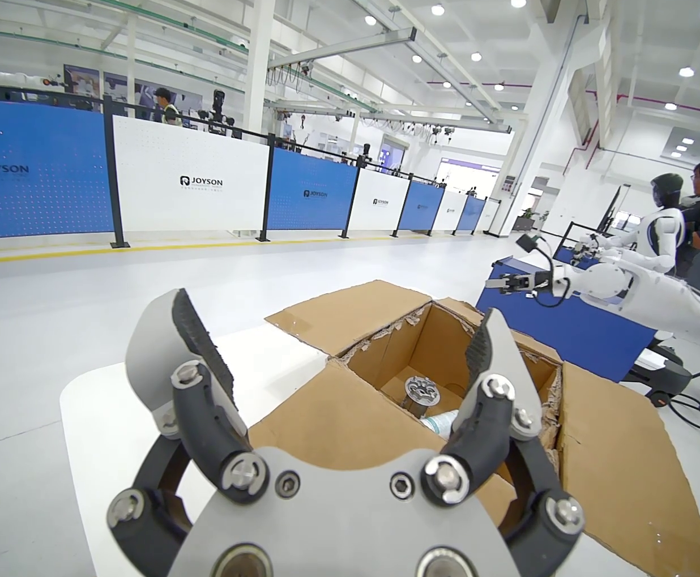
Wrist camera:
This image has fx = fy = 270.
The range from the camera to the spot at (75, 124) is 176.5 cm.
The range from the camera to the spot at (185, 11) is 562.5 cm.
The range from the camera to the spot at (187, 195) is 250.7 cm.
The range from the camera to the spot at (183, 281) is 201.0 cm.
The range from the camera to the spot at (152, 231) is 246.0 cm.
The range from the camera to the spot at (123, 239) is 227.9 cm.
